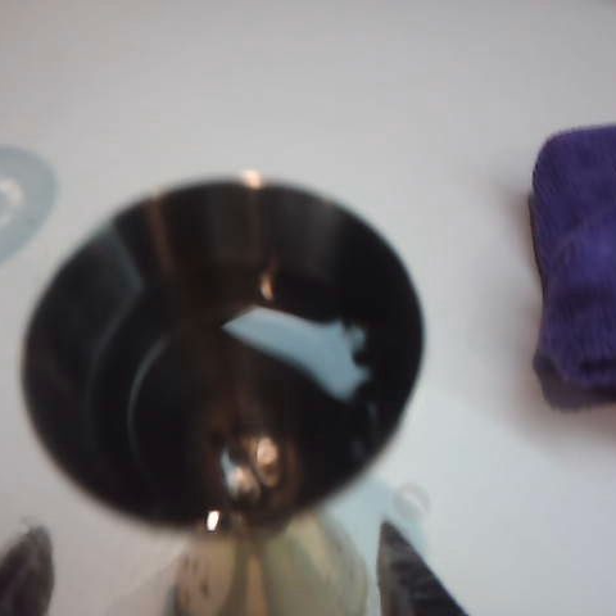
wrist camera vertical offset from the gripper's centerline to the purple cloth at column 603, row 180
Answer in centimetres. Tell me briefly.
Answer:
A correction of 0.8 centimetres up.
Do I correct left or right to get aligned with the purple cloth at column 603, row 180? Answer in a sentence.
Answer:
The answer is right.
